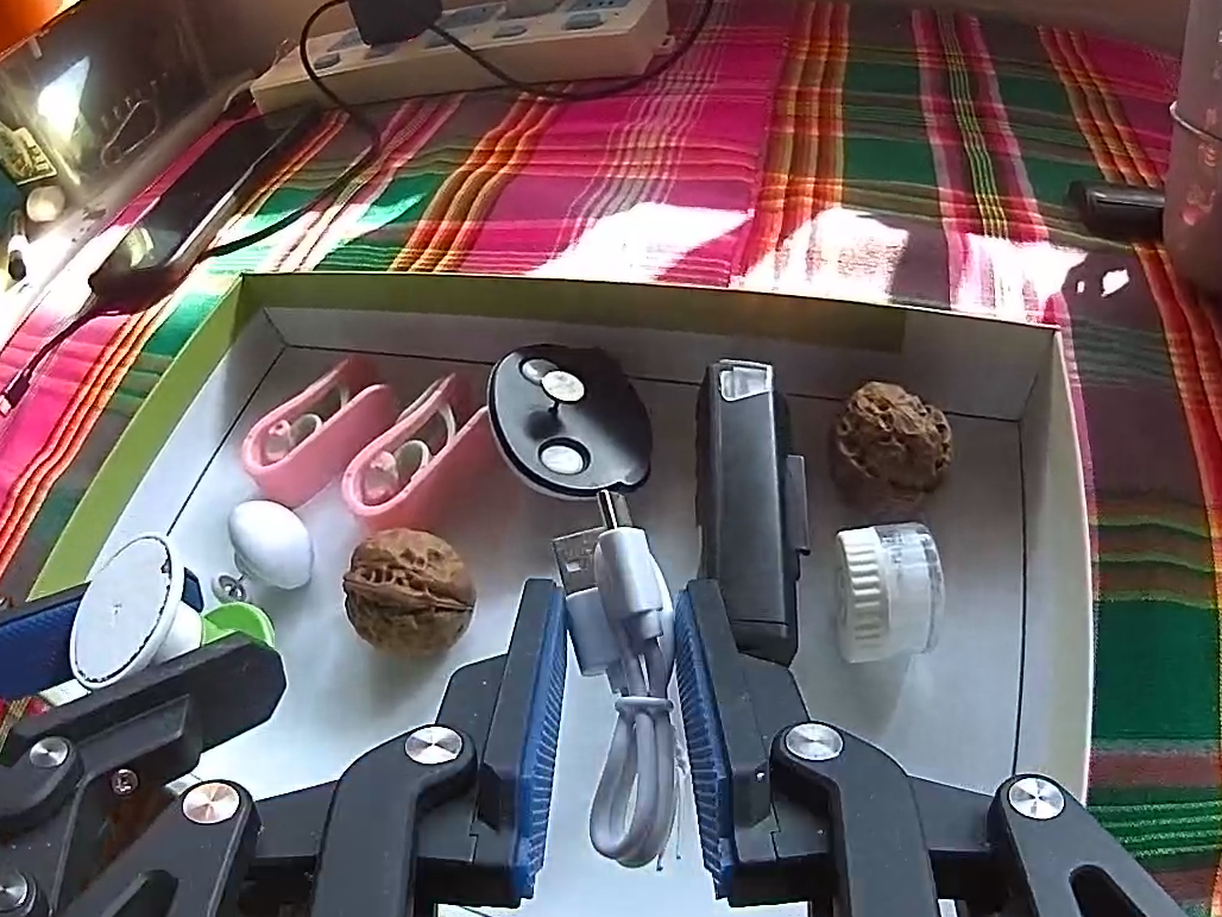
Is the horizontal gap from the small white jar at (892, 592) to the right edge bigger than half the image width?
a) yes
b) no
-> b)
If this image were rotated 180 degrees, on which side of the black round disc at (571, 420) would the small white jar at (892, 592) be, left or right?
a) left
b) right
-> a)
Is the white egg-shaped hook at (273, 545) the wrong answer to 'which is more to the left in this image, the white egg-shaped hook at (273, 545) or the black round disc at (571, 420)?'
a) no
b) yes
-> a)
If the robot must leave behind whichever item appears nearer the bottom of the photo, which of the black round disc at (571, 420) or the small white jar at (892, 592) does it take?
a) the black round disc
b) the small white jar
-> a)
